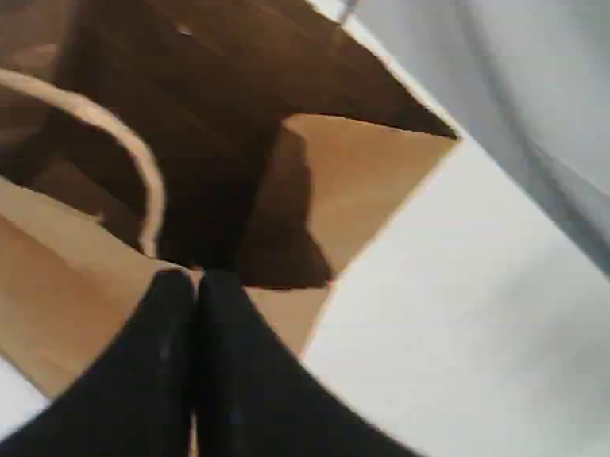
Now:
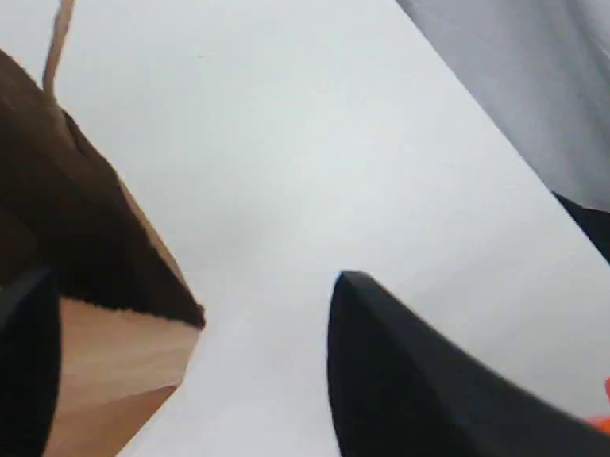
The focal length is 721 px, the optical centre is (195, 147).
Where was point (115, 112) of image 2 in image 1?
hidden
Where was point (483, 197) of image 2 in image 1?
[488, 206]
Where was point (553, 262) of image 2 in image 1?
[547, 255]
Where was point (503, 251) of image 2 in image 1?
[510, 246]
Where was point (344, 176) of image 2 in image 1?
hidden
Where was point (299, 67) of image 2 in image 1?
hidden
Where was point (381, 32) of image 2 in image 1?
hidden
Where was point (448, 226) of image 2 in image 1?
[466, 226]
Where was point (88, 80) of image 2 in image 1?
hidden
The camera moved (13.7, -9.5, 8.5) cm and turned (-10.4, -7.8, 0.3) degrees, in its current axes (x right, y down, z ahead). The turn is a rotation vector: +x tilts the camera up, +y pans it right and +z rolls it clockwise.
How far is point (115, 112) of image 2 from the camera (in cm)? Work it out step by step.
In image 1: hidden, so can't triangulate
Depth by eye ~ 48.9 cm
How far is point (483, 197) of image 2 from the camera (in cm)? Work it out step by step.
In image 1: (488, 206)
Lens distortion: small
With the camera's turn undone = (488, 206) rotated by (10.4, 7.8, -0.3) degrees = (611, 72)
Parallax in x = 611 - 483 = 128 px
Pixels from centre = 611 - 195 = 416 px
Depth = (focal length * move right - pixels from centre * move ahead) / parallax = (721 * 13.7 - 416 * 8.5) / 128 = (9877.7 - 3536) / 128 = 6341.7 / 128 = 49.5 cm
